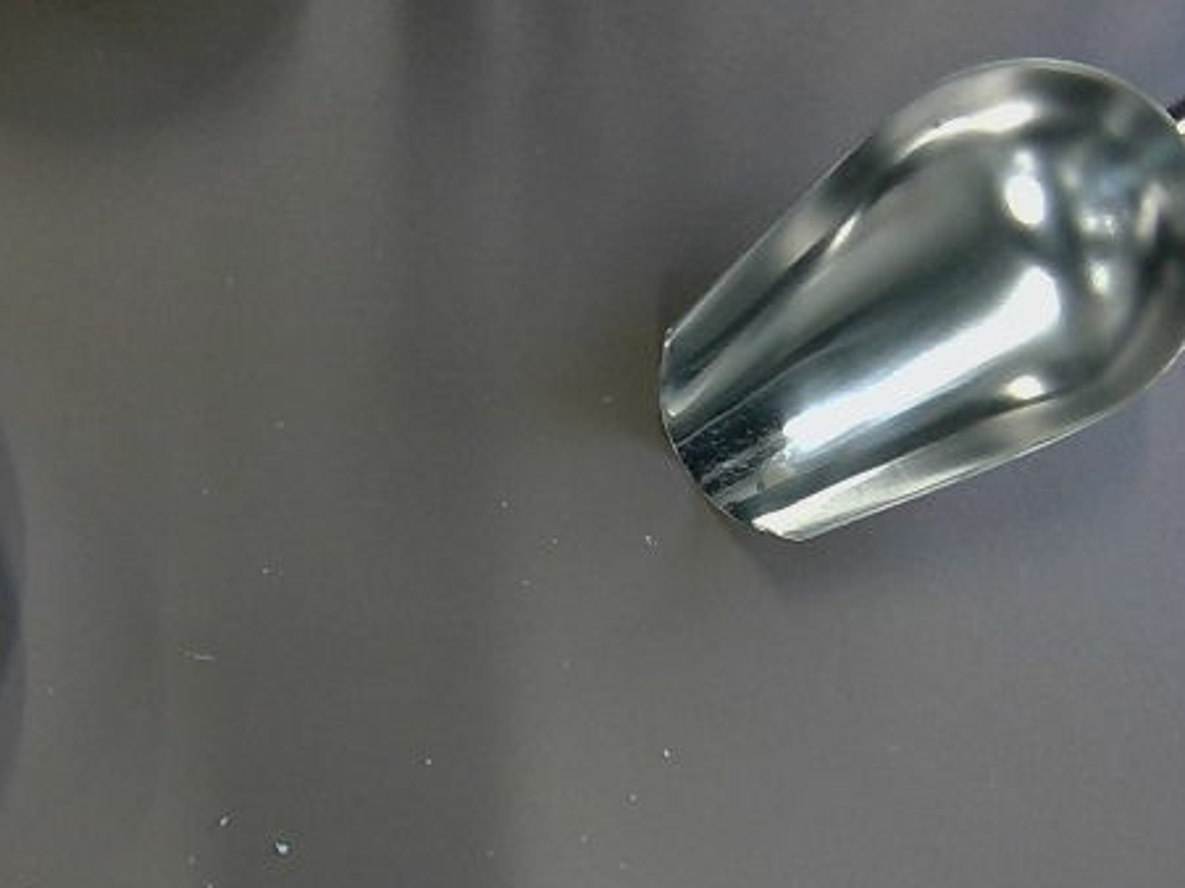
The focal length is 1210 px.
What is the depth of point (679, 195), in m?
0.360
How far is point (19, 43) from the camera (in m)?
0.378
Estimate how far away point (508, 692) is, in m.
0.360
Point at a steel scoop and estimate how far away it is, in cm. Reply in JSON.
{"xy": [936, 308], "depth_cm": 32.9}
